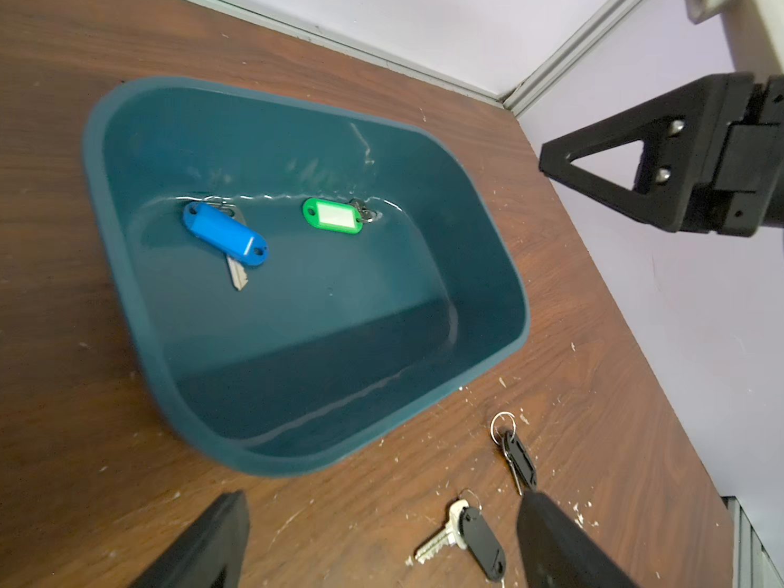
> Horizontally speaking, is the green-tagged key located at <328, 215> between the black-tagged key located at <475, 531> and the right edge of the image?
no
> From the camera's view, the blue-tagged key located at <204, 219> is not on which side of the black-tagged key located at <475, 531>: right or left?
right
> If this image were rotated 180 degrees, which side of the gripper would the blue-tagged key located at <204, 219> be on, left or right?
right
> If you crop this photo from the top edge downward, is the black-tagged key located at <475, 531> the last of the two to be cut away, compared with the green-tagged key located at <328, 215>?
yes
